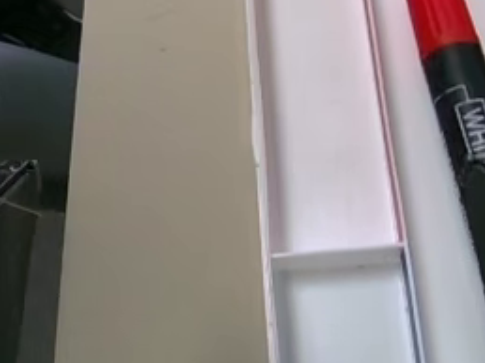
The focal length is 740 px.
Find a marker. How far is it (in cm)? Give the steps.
Location: (461, 89)
Opposite edges: (428, 77), (483, 59)
Span in pixels = √((483 - 428)² + (77 - 59)²) = 58 px
True span ≈ 1.6 cm
Distance from the camera = focal length × true span / span in pixels = 740 × 1.6 / 58 = 20.4 cm
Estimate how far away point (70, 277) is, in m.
0.230
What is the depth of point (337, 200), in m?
0.218
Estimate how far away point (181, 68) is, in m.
0.254
